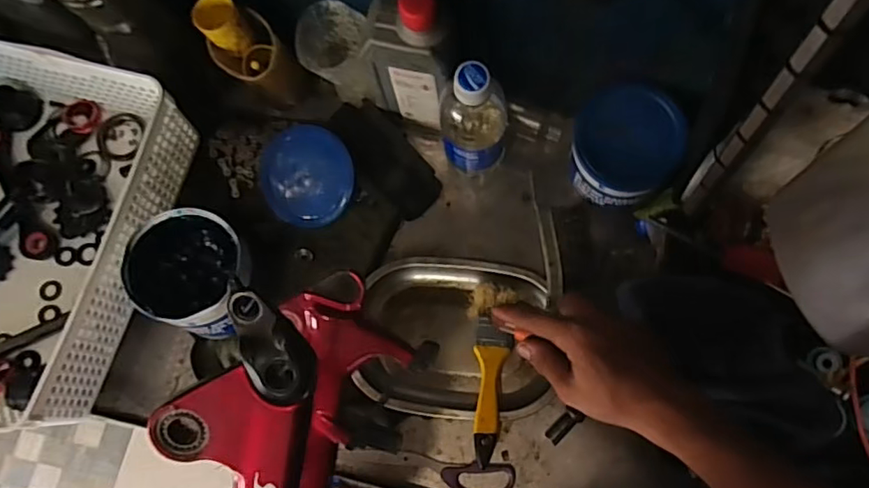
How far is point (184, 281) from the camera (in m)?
0.492
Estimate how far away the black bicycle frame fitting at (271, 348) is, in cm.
23.7
